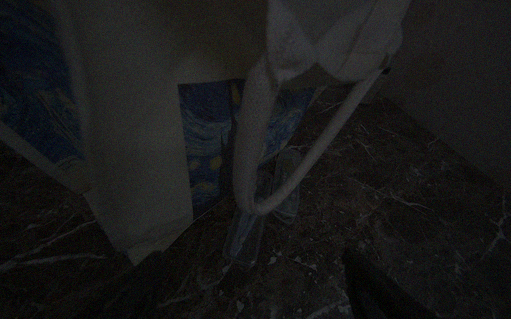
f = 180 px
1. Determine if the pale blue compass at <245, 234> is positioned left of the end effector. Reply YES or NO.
YES
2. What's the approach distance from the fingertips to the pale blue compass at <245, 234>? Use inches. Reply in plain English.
That'd be 4.3 inches.
